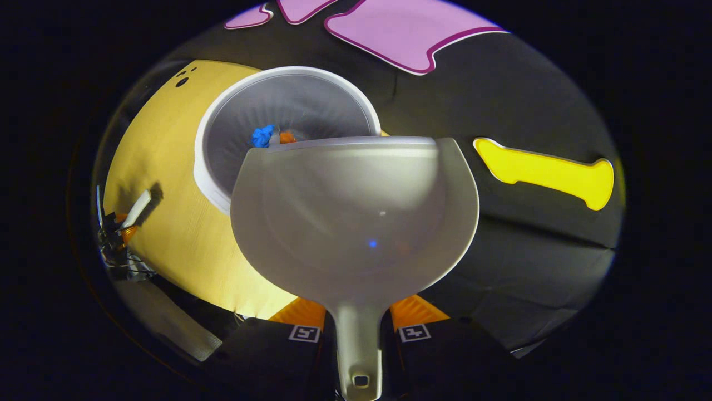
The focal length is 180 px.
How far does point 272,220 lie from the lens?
15.6 centimetres

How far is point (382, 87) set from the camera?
8.20 inches

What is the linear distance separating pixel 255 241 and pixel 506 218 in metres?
0.674

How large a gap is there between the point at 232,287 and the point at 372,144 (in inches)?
19.62

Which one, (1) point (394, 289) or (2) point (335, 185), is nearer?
(1) point (394, 289)

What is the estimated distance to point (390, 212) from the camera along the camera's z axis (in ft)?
0.548

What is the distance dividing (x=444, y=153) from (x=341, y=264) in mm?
157

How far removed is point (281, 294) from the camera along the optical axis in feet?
1.291

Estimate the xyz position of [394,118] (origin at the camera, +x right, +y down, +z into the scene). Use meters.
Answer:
(0.069, -0.182, 0.288)

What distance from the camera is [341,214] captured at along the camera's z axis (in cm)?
16.9

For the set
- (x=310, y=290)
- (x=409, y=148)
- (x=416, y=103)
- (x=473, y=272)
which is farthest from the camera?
(x=473, y=272)

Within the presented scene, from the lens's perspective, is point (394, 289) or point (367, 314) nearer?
point (367, 314)

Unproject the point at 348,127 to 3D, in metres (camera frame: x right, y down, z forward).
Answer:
(-0.013, -0.124, 0.230)

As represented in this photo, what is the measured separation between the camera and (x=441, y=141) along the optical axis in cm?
15.9

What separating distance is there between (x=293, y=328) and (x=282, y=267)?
0.069 metres

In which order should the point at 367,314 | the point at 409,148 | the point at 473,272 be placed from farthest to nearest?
the point at 473,272 → the point at 409,148 → the point at 367,314

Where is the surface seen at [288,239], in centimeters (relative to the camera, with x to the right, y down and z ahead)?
(-6.4, 3.6, 15.4)

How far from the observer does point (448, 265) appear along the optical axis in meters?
0.112

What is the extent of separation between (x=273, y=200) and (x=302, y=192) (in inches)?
1.23

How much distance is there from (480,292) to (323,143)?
2.739ft

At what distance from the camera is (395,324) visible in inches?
2.98

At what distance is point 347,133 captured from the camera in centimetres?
23.7

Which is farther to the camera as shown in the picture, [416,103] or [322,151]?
[416,103]
